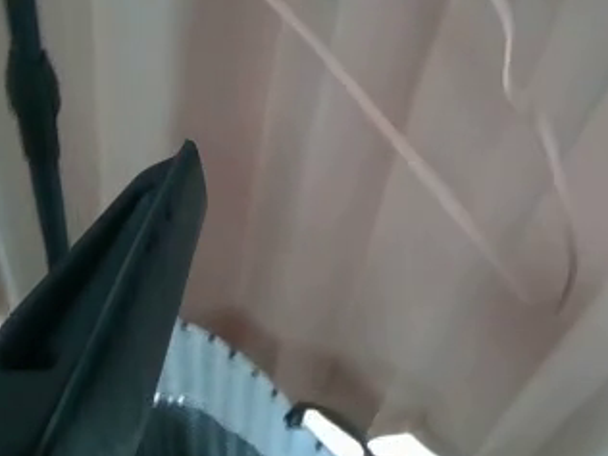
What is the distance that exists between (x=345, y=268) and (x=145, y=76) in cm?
37.4

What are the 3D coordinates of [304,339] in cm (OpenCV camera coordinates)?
(0.5, 17.7, 101.0)

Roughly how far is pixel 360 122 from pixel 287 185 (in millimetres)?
140

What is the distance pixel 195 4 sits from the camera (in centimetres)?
61.5

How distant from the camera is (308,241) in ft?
2.803

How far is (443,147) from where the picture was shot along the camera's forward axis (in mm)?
696

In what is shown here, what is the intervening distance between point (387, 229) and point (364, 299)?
157 millimetres

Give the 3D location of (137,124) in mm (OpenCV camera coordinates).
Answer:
(-188, -120, 744)

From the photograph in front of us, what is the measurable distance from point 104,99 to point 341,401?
684 mm

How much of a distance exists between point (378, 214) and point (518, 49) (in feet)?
0.956

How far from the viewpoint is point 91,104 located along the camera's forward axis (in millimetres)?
726

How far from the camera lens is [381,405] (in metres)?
1.119

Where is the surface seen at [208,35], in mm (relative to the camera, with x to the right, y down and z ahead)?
(-93, -193, 634)

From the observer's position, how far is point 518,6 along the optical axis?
546 millimetres

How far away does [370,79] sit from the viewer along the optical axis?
64.1cm

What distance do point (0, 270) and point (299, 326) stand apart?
17.78 inches

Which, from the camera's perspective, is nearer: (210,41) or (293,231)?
(210,41)

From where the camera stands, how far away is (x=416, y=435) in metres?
1.168

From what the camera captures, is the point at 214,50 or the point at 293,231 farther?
the point at 293,231

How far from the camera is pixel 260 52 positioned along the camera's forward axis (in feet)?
2.081
